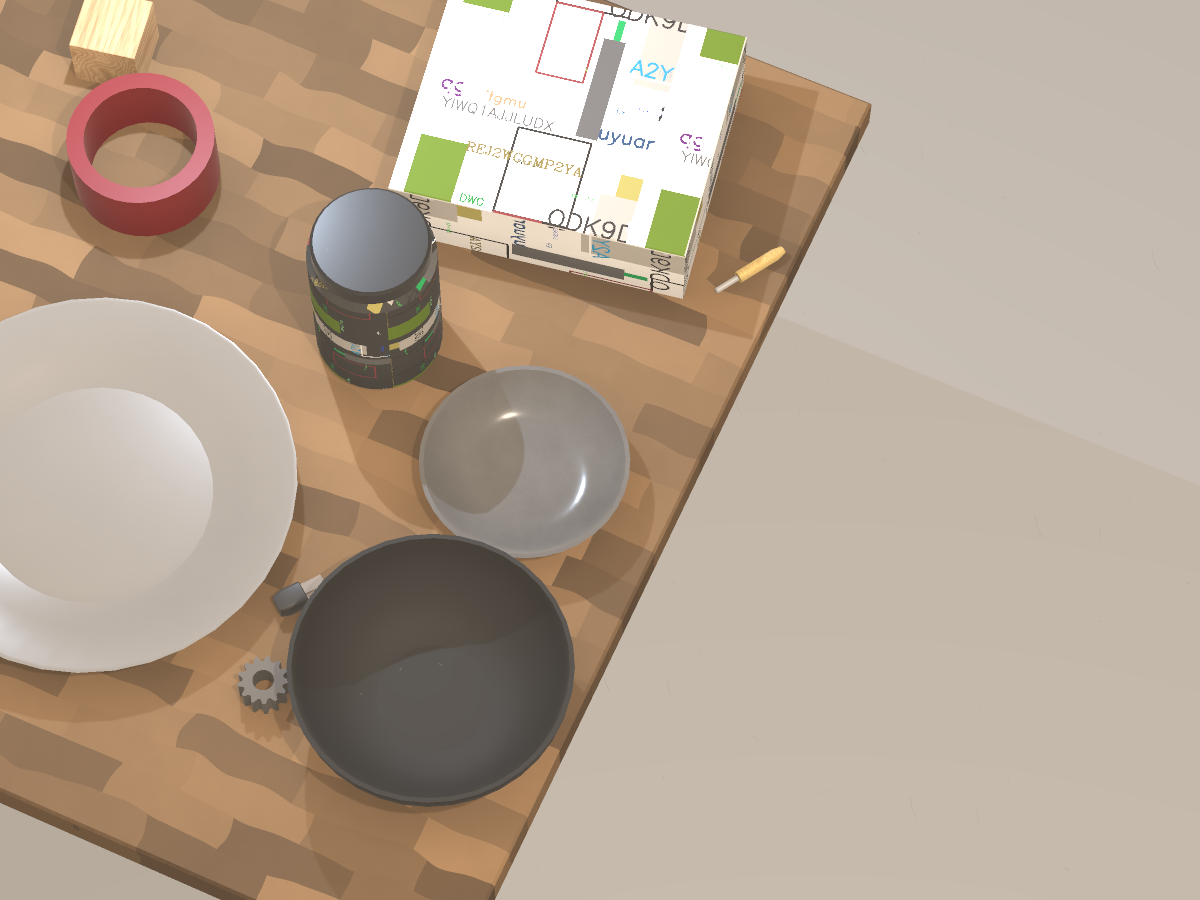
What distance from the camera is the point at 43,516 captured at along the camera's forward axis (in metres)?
2.65

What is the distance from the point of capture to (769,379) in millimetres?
3603

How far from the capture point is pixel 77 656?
101.90 inches

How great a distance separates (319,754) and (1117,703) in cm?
114.1

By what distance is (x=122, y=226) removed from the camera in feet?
8.95

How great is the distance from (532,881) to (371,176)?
2.816ft

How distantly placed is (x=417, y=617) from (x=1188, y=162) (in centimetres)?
131.8

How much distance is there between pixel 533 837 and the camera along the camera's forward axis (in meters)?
3.42

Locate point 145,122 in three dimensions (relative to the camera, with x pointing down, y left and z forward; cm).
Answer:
(-22.4, 31.1, 277.2)

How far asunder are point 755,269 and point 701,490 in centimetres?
85.3

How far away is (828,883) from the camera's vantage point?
340.9 centimetres

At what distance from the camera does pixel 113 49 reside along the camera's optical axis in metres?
2.74

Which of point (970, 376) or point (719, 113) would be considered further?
point (970, 376)

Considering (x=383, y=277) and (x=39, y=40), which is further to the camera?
(x=39, y=40)

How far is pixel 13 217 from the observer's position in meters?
2.74

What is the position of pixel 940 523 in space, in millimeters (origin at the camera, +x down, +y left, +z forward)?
(64, -298, 3546)

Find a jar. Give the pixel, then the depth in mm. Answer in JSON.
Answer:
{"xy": [375, 288], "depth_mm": 2566}

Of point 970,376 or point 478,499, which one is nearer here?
point 478,499
